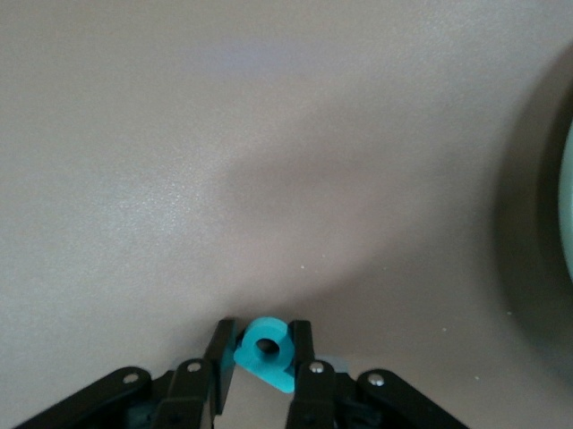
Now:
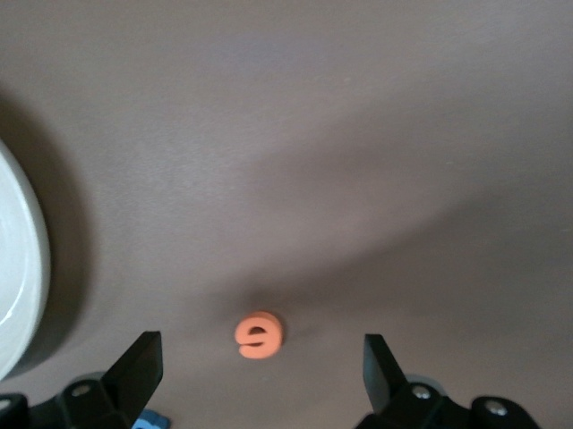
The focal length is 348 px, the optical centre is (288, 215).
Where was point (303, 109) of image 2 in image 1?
[133, 221]
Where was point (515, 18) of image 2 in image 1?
[353, 106]
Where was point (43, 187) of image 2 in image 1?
out of view
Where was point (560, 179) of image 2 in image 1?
[432, 275]
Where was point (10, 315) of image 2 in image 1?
out of view
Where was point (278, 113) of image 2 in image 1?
[107, 228]
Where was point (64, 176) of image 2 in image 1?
out of view
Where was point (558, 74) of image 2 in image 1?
[409, 162]
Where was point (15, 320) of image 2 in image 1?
out of view
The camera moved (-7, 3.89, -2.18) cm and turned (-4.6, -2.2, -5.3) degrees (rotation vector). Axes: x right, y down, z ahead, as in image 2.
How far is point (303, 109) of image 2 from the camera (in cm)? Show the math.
In image 1: (133, 221)
Lens distortion: small
Corrected for the turn = (133, 221) rotated by (4.6, 2.2, 5.3) degrees = (150, 180)
Parallax in x = 150 - 303 = -153 px
Pixels from centre = 150 - 288 = -138 px
Depth = (focal length × move right - pixels from centre × move ahead) / parallax = (348 × (-7) - (-138) × (-2.18)) / (-153) = (-2436 - 300.84) / (-153) = -2736.84 / (-153) = 17.9 cm
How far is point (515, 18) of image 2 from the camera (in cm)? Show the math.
In image 1: (353, 106)
Lens distortion: small
Corrected for the turn = (353, 106) rotated by (4.6, 2.2, 5.3) degrees = (381, 81)
Parallax in x = 381 - 515 = -134 px
Pixels from centre = 381 - 288 = 93 px
Depth = (focal length × move right - pixels from centre × move ahead) / parallax = (348 × (-7) - 93 × (-2.18)) / (-134) = (-2436 - (-202.74)) / (-134) = -2233.26 / (-134) = 16.7 cm
